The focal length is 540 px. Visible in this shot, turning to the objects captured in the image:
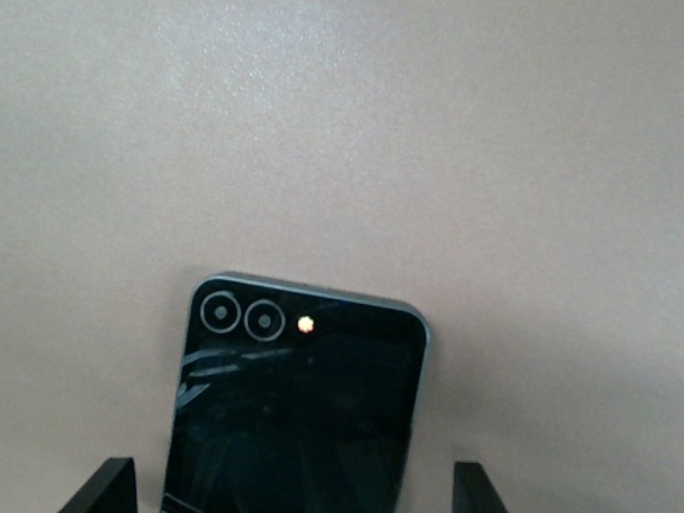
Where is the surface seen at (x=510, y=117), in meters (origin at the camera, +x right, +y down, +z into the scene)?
(0.052, -0.042, 0.167)

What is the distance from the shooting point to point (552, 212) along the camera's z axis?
0.550ft

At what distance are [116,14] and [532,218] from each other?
145mm

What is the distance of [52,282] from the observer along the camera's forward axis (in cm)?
17.5

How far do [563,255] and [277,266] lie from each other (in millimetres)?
89

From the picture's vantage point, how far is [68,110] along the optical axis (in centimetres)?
17.2

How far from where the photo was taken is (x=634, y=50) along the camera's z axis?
0.165 meters

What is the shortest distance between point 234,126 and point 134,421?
0.102m

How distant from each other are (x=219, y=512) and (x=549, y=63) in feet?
0.562

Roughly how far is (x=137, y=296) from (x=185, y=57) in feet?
0.253

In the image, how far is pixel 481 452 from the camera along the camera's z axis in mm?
172

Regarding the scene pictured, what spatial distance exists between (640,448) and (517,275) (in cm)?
6.9

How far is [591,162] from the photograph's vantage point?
6.56 inches

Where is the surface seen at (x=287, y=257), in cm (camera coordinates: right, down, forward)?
(-1.7, 0.0, 17.1)

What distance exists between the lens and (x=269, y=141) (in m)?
0.170

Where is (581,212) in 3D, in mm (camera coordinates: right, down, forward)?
(74, -13, 167)

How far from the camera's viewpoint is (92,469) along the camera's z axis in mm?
177

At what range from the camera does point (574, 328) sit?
0.169m
